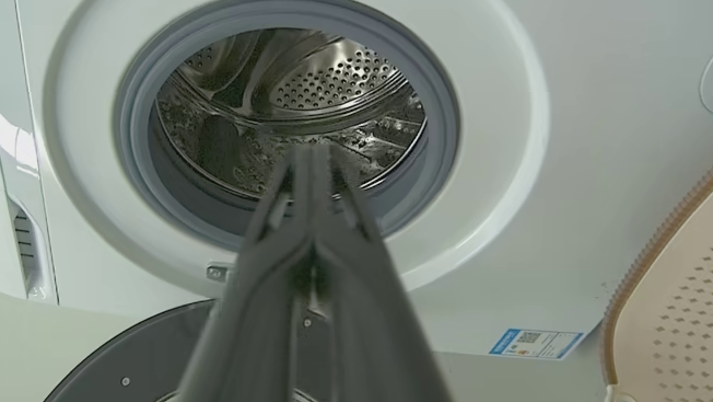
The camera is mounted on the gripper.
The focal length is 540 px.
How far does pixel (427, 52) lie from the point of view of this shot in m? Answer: Approximately 0.475 m
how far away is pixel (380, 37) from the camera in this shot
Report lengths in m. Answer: Approximately 0.455 m
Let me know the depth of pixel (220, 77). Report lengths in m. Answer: Approximately 0.905 m
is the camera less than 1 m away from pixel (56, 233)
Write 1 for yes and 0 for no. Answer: 1
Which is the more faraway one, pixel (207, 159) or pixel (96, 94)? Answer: Pixel (207, 159)
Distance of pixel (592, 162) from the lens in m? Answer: Approximately 0.558 m
